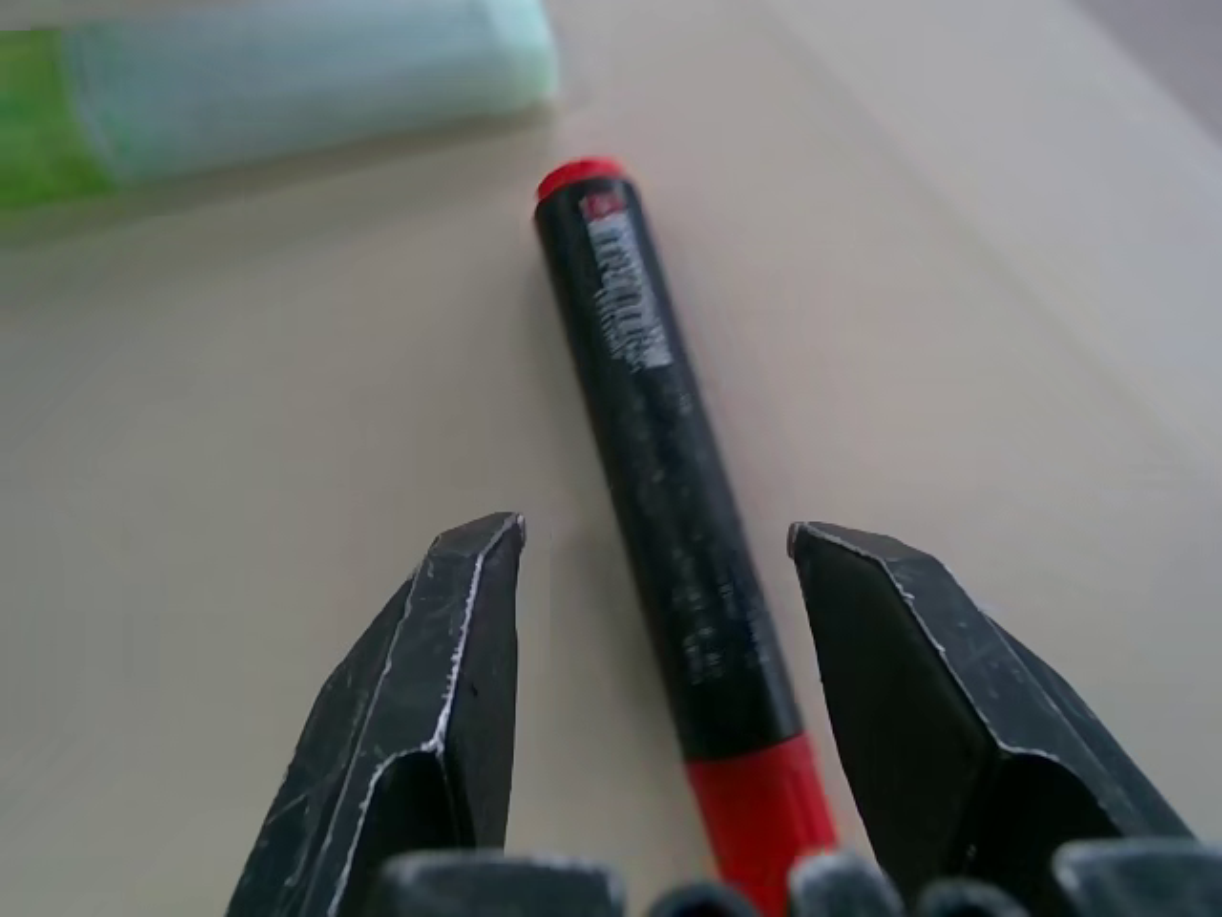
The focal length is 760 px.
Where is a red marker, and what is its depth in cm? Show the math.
Location: (663, 480)
Edge pixels: (626, 554), (739, 519)
Apparent span = sqrt((739 - 626)**2 + (554 - 519)**2) = 118 px
Real span ~ 1.9 cm
Depth = focal length * real span / apparent span = 760 * 1.9 / 118 = 12.2 cm
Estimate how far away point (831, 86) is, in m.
0.162
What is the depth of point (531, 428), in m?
0.133
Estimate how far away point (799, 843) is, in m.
0.106
